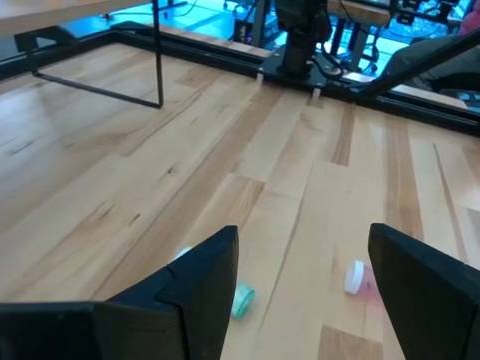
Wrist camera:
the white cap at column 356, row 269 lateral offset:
6 cm to the right
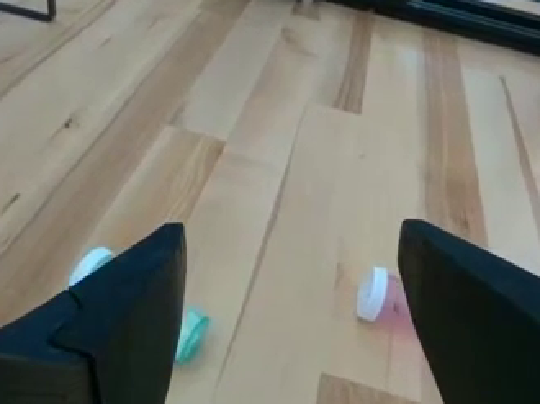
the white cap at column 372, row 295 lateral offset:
5 cm to the right
